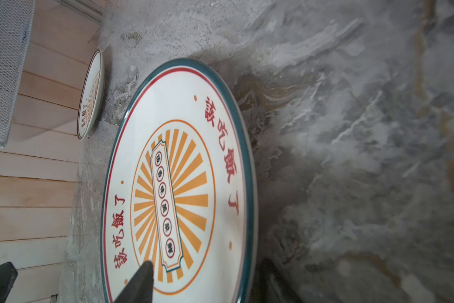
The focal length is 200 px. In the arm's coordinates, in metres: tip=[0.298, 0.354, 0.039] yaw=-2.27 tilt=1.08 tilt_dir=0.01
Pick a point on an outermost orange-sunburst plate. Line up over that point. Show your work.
Outermost orange-sunburst plate: pixel (180, 211)
Spot straight below the gripper: (203, 272)
Gap right in the picture: about -0.045 m
Gap up in the picture: about 0.026 m
Picture right, in the arm's axes = (cos(yaw), sin(yaw)) = (cos(-2.27), sin(-2.27)) = (-0.644, -0.765)
Picture up, in the arm's axes = (-sin(yaw), cos(yaw)) = (0.765, -0.644)
Move = gap right * picture right + gap up * picture up = -0.045 * (-0.644, -0.765) + 0.026 * (0.765, -0.644) = (0.049, 0.018) m
New position = tip + move = (0.298, 0.354) + (0.049, 0.018) = (0.347, 0.372) m
Length of the move = sqrt(0.049^2 + 0.018^2) = 0.052 m
Lined up before the move (within 0.02 m)? 0.052 >= 0.02, so no
